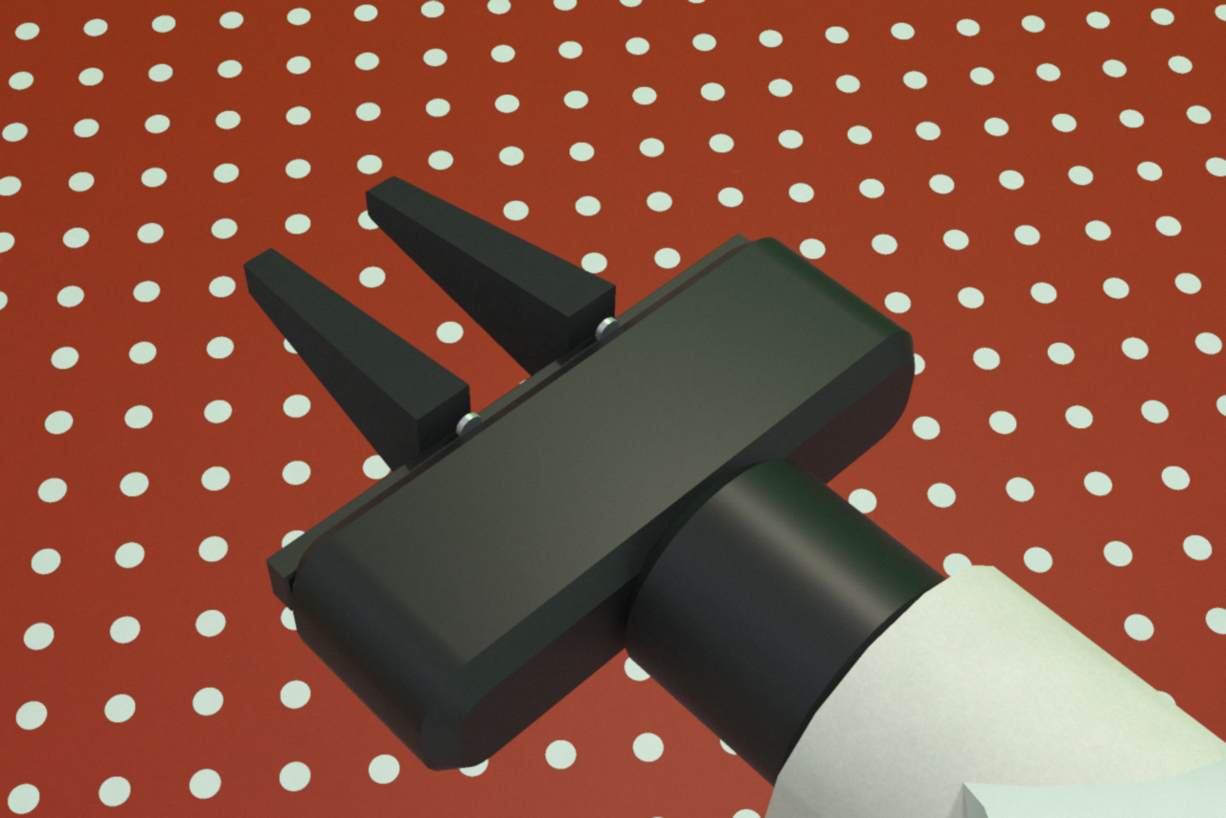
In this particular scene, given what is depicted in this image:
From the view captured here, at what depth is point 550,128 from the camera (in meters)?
1.40

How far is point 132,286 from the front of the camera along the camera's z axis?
4.299 ft

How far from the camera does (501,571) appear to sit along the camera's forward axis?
0.29 meters

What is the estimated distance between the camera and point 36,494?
121.1cm

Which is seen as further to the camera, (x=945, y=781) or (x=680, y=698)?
(x=680, y=698)

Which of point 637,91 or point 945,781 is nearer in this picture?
point 945,781

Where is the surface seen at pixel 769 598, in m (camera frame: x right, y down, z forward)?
(0.025, 0.030, 0.277)

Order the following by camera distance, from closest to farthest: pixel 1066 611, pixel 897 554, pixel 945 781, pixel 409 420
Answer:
pixel 945 781 → pixel 897 554 → pixel 409 420 → pixel 1066 611

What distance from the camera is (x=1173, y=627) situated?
3.838 ft

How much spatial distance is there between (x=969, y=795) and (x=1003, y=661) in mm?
22

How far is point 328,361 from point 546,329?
1.65 inches

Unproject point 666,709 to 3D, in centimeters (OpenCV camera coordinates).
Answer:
(3.4, 19.4, 113.2)

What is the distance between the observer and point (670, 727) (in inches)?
44.29

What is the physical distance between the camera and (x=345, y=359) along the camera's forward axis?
32.2cm

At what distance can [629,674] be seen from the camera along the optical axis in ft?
3.75

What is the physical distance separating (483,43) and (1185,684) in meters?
0.75

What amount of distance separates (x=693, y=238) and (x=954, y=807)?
110.8 centimetres

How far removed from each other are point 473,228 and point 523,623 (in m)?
0.10

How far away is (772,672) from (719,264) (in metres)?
0.09

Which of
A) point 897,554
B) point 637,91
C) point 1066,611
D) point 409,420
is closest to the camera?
point 897,554

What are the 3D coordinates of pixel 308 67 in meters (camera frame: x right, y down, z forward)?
(-0.250, -0.281, 1.436)

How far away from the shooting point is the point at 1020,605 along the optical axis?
272 millimetres
